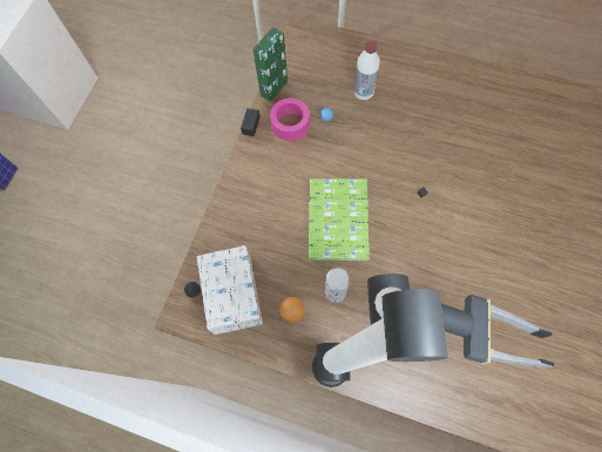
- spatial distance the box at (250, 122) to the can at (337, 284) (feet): 1.8
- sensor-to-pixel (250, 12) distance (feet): 8.0
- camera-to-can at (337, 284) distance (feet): 3.3
